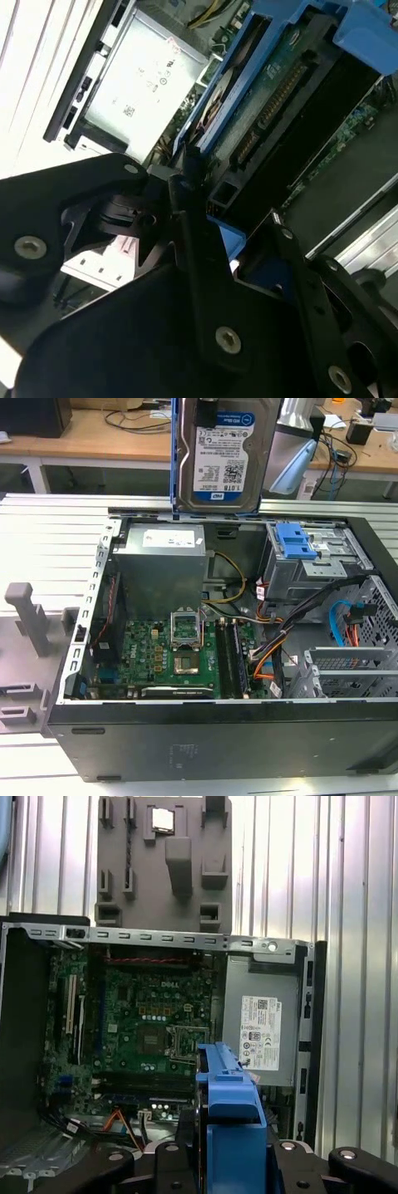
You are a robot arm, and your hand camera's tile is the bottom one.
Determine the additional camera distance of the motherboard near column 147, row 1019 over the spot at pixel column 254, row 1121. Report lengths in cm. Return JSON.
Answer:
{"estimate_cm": 36.6}
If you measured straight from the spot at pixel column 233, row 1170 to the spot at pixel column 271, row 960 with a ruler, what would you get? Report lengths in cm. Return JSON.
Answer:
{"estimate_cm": 25.3}
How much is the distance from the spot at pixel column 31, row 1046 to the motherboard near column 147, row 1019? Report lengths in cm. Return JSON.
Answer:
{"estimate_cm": 15.8}
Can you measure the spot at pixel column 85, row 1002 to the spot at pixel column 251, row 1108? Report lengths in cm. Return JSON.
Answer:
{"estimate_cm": 34.3}
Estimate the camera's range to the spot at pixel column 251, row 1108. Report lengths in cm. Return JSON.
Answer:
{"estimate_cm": 12.0}
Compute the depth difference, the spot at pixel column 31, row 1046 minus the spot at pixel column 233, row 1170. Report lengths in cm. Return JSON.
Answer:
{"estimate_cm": 32.0}
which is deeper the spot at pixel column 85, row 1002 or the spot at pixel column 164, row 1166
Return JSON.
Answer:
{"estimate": "spot at pixel column 85, row 1002"}
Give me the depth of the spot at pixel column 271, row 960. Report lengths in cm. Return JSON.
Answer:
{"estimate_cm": 34.0}
